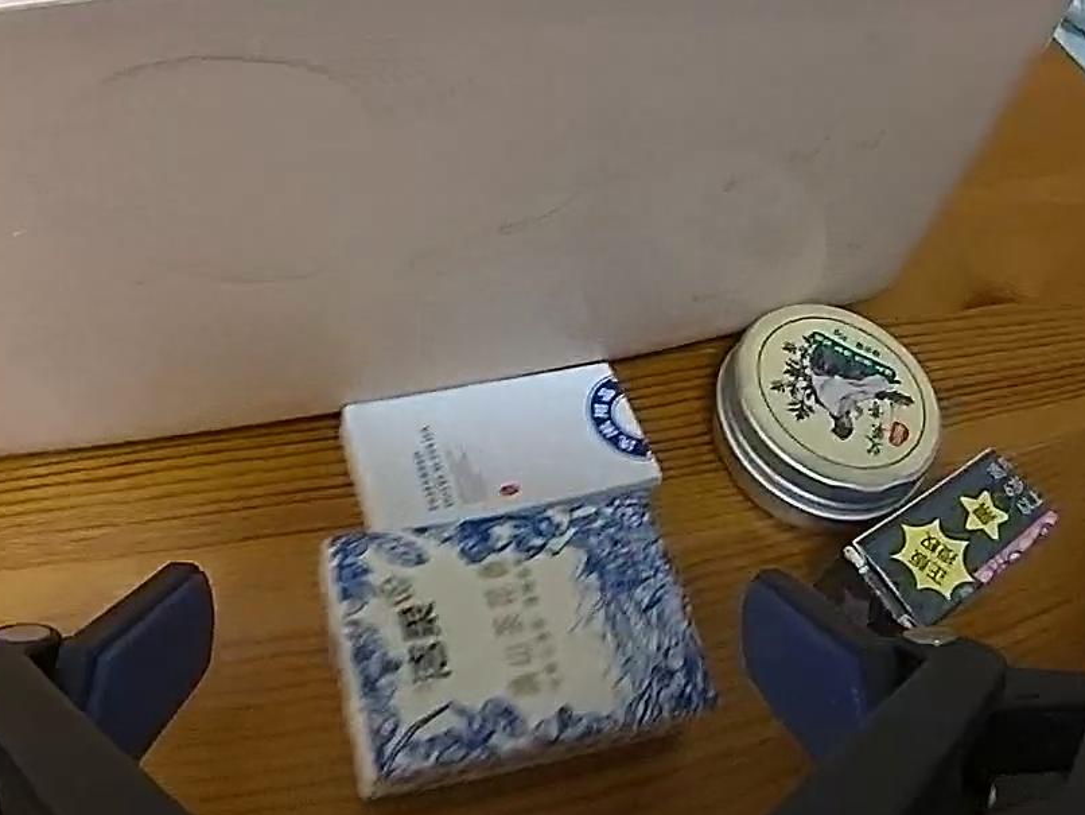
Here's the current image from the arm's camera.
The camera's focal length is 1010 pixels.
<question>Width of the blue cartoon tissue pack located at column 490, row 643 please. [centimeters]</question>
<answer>6.3</answer>
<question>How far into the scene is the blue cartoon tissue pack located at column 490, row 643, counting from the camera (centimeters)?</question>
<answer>16.9</answer>
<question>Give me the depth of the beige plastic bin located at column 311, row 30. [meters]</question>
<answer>0.125</answer>
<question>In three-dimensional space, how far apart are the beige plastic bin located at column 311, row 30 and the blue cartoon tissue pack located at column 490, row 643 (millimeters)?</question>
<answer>105</answer>
